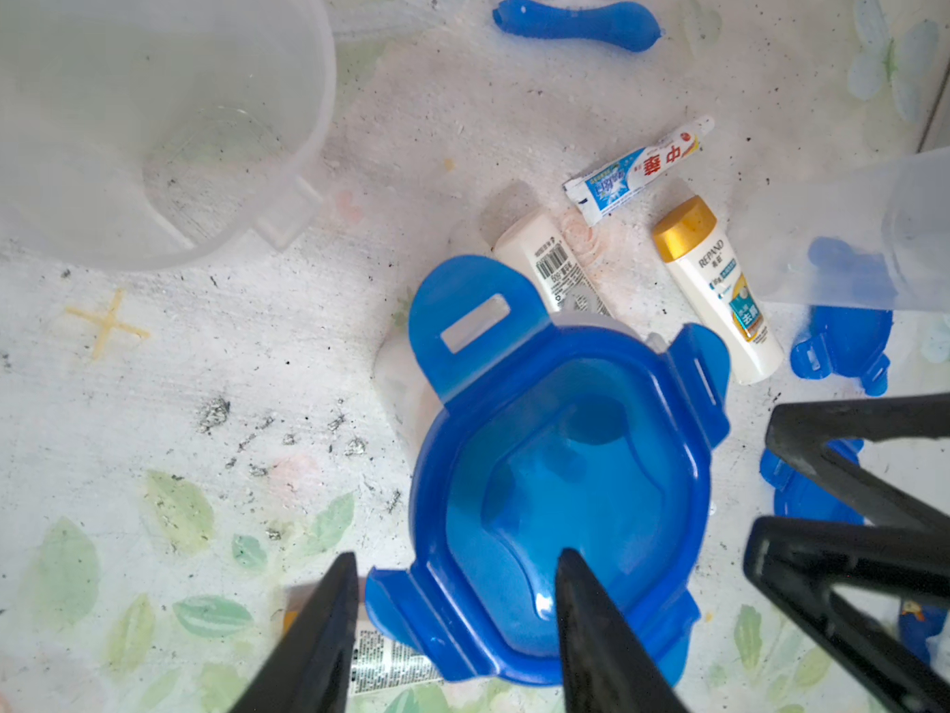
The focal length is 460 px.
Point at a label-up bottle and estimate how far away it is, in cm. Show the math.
Position in the image: (692, 243)
Endpoints: (675, 209), (765, 377)
Apparent size = sqrt((765 - 675)^2 + (377 - 209)^2) = 191 px
Physical size ≈ 11.9 cm
Depth = focal length * physical size / apparent size = 460 * 11.9 / 191 = 28.7 cm
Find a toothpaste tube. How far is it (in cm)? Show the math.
Position in the image: (601, 192)
Endpoints: (577, 206), (706, 116)
Apparent size = sqrt((706 - 577)^2 + (206 - 116)^2) = 157 px
Physical size ≈ 9.7 cm
Depth = focal length * physical size / apparent size = 460 * 9.7 / 157 = 28.4 cm
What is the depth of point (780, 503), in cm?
33.9
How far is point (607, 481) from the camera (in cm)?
11.9
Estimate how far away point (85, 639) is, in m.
0.206
